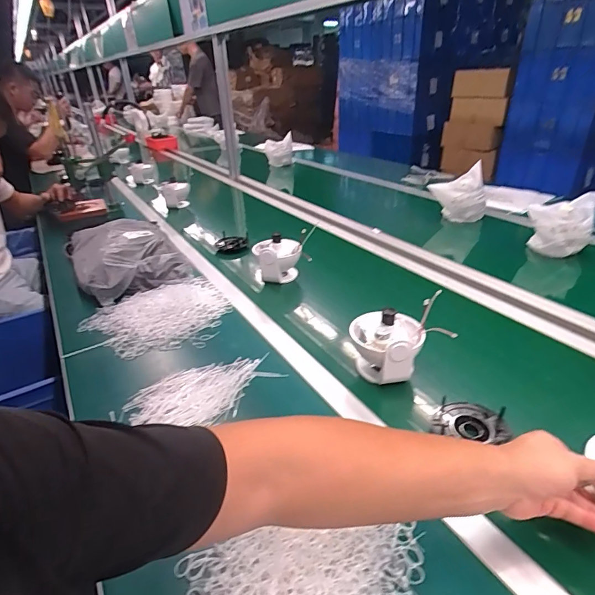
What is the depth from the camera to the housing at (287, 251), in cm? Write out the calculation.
Edges: (316, 226), (263, 282)
Real size parallel to the image plane ~ 19.2 cm
Apparent size = sqrt((316 - 263)**2 + (282 - 226)**2) = 77 px
Focal length ~ 400 px
Depth = focal length * real size / apparent size = 400 * 19.2 / 77 = 99.7 cm
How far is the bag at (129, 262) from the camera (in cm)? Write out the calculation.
Edges: (77, 283), (177, 249)
Real size parallel to the image plane ~ 28.0 cm
Apparent size = sqrt((177 - 77)**2 + (283 - 249)**2) = 106 px
Depth = focal length * real size / apparent size = 400 * 28.0 / 106 = 105.7 cm
